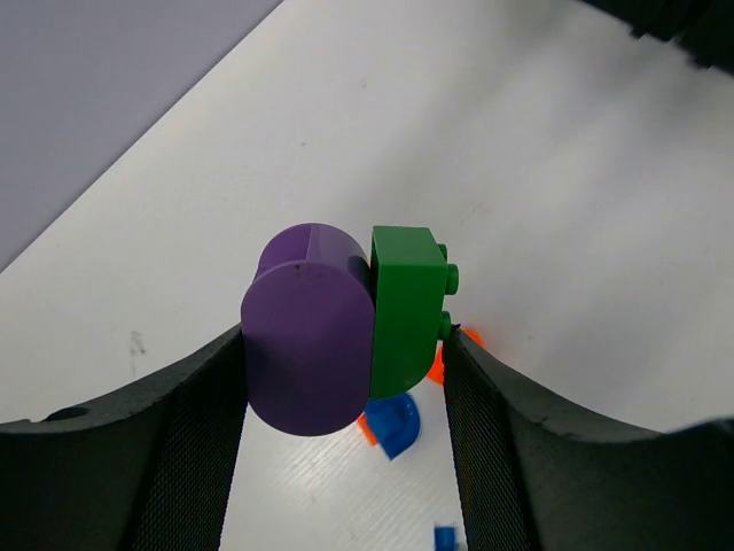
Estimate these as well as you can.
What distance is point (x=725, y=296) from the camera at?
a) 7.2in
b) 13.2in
b
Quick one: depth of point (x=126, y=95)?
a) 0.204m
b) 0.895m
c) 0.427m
c
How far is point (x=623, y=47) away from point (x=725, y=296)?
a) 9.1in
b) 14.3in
a
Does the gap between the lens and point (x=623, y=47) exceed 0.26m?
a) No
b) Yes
b
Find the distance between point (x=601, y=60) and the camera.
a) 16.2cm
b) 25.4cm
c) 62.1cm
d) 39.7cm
d
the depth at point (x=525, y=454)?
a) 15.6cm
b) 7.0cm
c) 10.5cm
b
